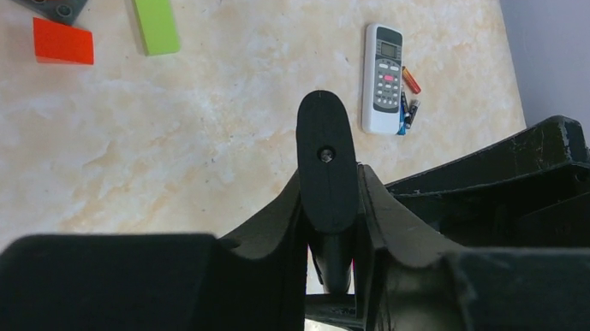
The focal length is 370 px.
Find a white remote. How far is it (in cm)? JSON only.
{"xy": [382, 67], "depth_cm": 44.9}
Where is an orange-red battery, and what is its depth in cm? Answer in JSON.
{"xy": [407, 76], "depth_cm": 49.1}
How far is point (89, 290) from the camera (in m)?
0.031
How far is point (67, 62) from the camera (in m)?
0.264
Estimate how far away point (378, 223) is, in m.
0.096
